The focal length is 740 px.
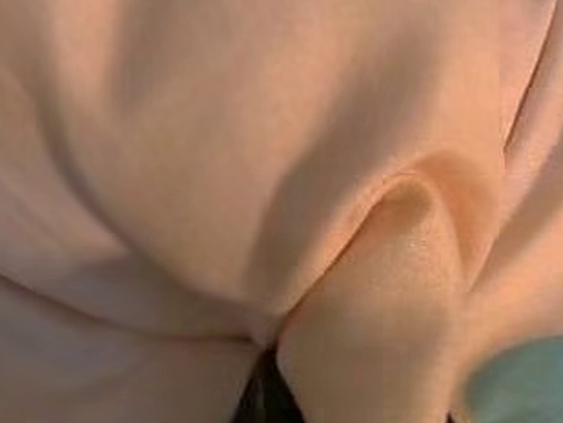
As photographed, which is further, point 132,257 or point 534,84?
point 534,84

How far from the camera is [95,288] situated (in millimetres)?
99

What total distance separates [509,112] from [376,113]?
34 millimetres

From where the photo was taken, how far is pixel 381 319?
0.257ft

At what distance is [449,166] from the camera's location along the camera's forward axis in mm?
86

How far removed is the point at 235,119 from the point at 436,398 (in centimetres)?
3.6

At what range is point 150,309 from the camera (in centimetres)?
9.8

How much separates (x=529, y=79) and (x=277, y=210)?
0.166ft

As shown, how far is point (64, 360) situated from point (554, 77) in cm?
8.4

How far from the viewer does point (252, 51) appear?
8.1cm

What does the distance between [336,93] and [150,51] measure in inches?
0.82

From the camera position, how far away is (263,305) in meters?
0.087

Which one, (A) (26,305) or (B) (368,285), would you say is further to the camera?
(A) (26,305)

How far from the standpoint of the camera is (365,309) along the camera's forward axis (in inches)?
3.12

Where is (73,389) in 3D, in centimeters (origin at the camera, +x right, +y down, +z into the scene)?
(-3.0, 2.6, 10.5)

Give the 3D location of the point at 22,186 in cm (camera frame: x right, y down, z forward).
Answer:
(-3.2, -0.3, 9.1)

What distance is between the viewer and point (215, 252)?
0.283ft

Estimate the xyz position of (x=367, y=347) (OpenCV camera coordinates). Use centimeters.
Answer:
(0.9, 1.4, 7.7)

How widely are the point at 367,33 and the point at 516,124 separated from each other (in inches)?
1.44

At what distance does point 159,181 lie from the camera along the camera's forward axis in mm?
83
